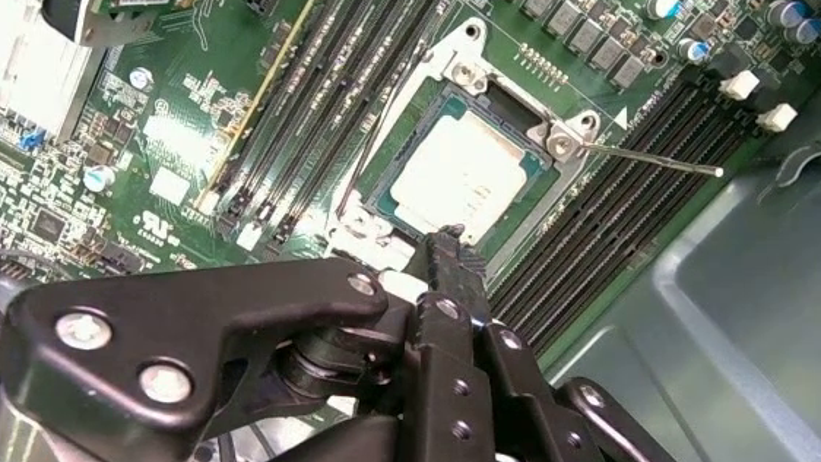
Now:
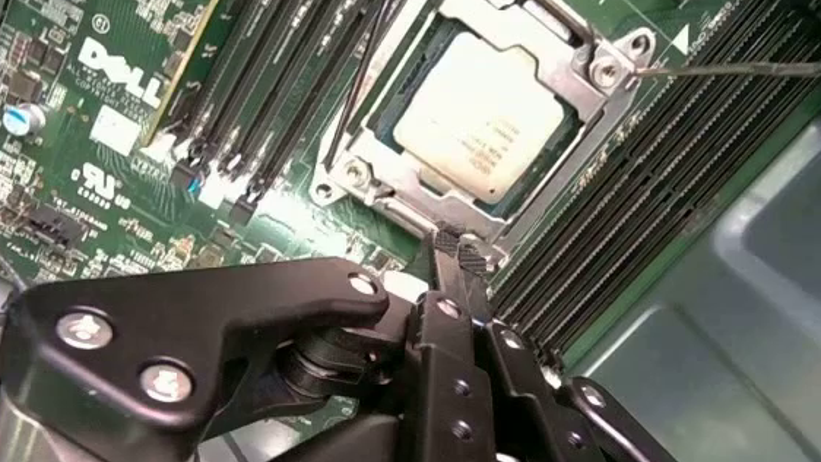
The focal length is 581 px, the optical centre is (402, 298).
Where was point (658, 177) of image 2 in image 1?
[606, 224]
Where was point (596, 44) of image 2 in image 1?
[552, 123]
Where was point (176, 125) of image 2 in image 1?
[219, 186]
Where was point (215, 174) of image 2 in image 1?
[250, 223]
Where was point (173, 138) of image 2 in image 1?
[217, 197]
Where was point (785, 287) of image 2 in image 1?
[699, 317]
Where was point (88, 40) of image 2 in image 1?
[151, 118]
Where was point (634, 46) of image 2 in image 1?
[583, 122]
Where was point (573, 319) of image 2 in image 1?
[540, 337]
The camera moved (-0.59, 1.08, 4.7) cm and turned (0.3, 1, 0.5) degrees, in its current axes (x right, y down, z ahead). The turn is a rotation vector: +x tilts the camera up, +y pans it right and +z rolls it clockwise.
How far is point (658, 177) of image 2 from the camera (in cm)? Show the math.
In image 1: (606, 224)
Lens distortion: small
Without the rotation = (606, 224) rotated by (-0.3, -1, -0.5) degrees = (594, 226)
Disparity in x = 594 − 658 = -64 px
Pixels from centre = 594 − 402 = 192 px
Depth = (focal length × move right − pixels from centre × move ahead) / disparity = (581 × (-0.59) − 192 × 4.7) / (-64) = (-342.79 − 902.4) / (-64) = -1245.19 / (-64) = 19.5 cm
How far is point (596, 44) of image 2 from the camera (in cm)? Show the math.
In image 1: (552, 123)
Lens distortion: small
Without the rotation = (552, 123) rotated by (-0.3, -1, -0.5) degrees = (539, 126)
Disparity in y = 126 − 44 = 82 px
Pixels from centre = 126 − 298 = -172 px
Depth = (focal length × move down − pixels from centre × move ahead) / disparity = (581 × 1.08 − (-172) × 4.7) / 82 = (627.48 − (-808.4)) / 82 = 1435.88 / 82 = 17.5 cm
